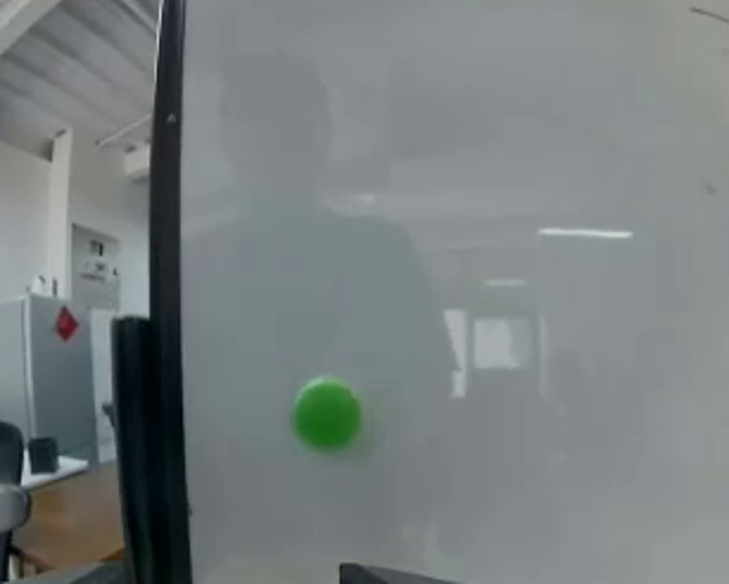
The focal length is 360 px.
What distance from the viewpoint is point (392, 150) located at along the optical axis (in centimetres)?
20.6

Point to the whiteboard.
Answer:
[597,257]

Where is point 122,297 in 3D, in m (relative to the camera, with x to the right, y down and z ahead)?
(-2.208, -0.043, 2.868)

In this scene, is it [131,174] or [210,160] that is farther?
[131,174]

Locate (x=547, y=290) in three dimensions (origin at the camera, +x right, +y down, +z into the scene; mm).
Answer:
(91, -3, 187)

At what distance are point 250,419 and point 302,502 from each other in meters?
0.06

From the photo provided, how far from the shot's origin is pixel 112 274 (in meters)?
2.79

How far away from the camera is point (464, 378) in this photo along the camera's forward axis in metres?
0.18

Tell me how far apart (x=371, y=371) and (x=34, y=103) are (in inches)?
140.66

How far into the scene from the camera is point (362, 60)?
0.22 metres

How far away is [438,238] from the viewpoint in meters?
0.20

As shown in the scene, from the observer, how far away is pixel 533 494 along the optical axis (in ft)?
0.55

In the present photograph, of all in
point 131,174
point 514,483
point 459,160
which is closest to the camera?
point 514,483

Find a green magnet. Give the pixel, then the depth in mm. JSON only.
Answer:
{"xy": [331, 416], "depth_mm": 170}

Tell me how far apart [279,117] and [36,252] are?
3255mm

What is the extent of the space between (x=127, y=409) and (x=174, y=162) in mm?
165

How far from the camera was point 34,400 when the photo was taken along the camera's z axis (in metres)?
1.44

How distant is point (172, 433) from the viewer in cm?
18.3

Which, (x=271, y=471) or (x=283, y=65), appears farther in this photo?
(x=283, y=65)
